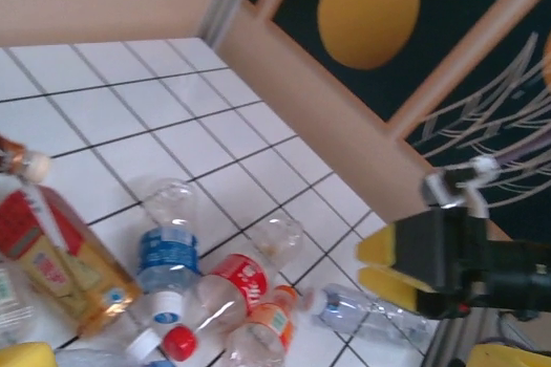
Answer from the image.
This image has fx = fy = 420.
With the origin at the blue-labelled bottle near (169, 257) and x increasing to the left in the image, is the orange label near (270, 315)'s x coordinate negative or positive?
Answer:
negative
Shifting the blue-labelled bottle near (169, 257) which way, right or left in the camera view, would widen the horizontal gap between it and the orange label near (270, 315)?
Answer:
left
